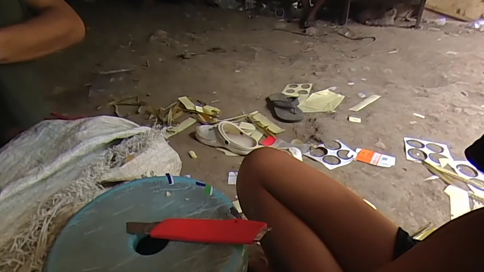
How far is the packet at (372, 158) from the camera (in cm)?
93.6
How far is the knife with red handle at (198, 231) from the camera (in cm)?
35.7
